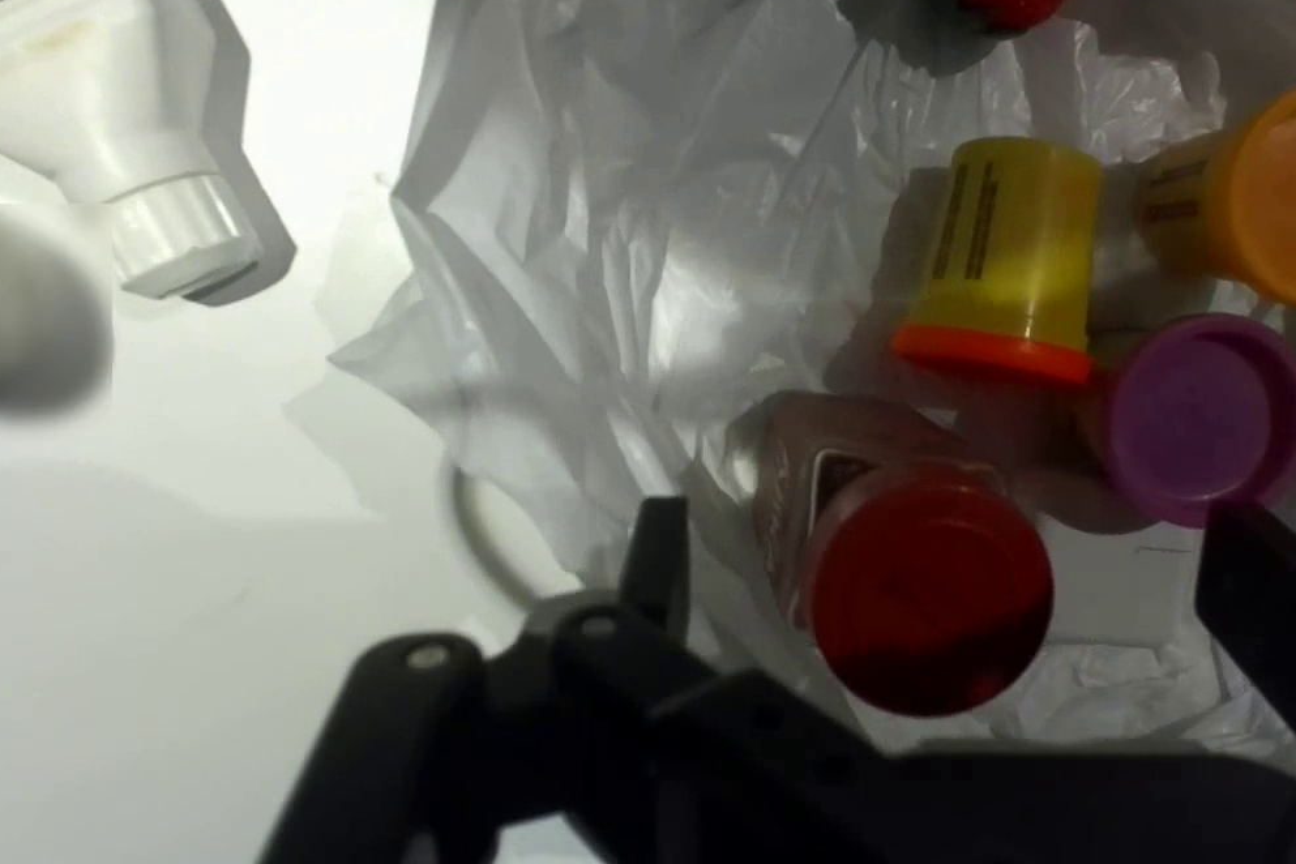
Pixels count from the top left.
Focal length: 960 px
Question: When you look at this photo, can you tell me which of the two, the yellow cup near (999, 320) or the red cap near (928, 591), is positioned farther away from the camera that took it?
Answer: yellow cup

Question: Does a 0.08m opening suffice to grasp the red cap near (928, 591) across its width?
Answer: yes

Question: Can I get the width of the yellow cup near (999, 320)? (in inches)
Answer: 1.6

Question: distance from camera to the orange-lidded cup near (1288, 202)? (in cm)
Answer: 22.4

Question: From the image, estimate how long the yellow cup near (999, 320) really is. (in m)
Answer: 0.059

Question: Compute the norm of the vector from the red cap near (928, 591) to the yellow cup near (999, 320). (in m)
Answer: 0.083

